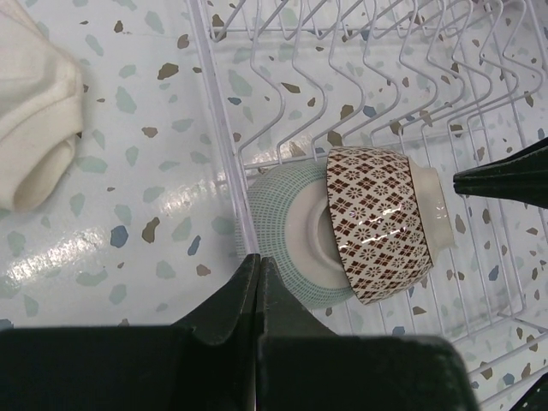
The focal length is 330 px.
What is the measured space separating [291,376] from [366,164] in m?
0.185

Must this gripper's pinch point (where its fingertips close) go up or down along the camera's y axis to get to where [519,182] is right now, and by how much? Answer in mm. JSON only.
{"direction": "up", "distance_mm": 37}

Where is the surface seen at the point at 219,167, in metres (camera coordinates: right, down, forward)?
(-0.048, -0.033, 0.268)

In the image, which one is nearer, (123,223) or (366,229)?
(366,229)

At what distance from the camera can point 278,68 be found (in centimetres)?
29.5

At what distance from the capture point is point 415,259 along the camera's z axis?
0.197m

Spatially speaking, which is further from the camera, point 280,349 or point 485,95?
point 485,95

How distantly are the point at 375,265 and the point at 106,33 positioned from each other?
25.7cm

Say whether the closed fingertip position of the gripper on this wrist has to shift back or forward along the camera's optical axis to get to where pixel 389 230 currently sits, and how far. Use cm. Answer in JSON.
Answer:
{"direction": "forward", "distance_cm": 4.3}

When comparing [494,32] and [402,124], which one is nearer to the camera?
[402,124]

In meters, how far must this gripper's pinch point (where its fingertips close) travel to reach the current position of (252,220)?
0.065

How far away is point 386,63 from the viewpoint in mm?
335

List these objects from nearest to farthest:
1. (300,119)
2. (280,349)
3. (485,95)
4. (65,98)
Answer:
(280,349) < (65,98) < (300,119) < (485,95)

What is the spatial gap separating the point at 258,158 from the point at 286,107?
0.180 ft

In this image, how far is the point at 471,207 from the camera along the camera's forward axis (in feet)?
1.146

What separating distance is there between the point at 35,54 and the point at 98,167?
0.078 metres

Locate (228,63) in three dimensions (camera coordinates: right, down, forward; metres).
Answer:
(-0.043, -0.122, 0.280)

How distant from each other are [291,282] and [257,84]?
17.7cm

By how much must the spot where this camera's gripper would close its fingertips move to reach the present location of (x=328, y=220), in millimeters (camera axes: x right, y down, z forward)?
(37, -17, 51)

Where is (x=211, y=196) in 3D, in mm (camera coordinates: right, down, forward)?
(-53, -9, 264)

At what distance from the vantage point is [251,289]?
0.336 ft

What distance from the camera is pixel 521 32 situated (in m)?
0.407

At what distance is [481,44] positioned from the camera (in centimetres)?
38.3

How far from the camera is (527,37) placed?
410 mm

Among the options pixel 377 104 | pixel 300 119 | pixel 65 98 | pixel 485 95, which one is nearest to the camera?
pixel 65 98

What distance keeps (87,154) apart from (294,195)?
0.154 metres

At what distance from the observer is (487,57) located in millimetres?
384
